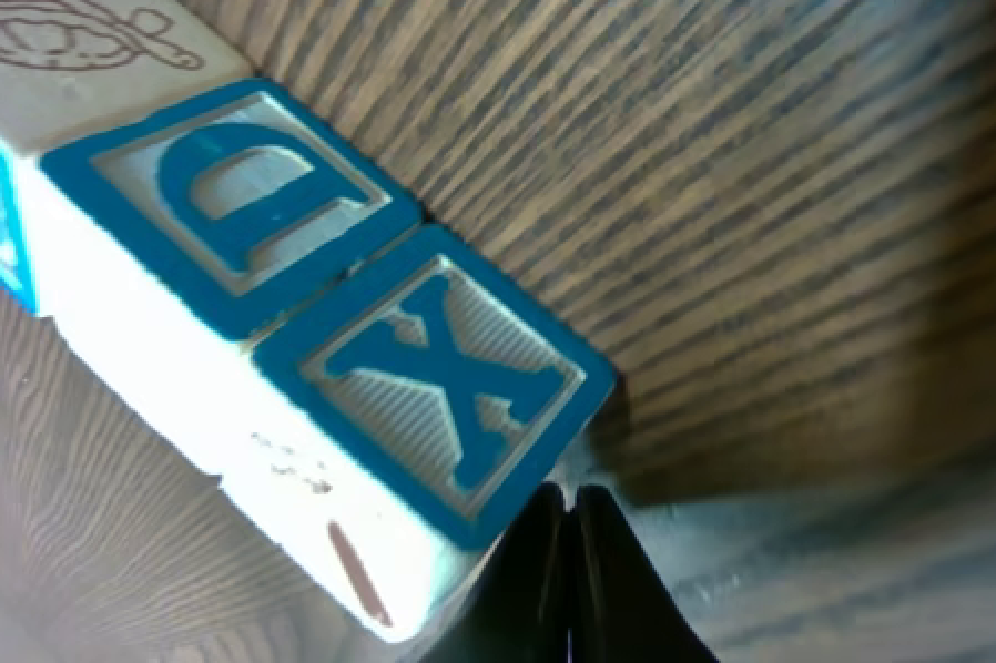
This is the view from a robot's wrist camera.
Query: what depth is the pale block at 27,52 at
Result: about 3.0 in
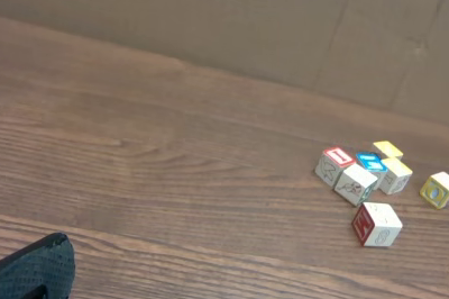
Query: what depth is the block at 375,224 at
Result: about 13.2 in
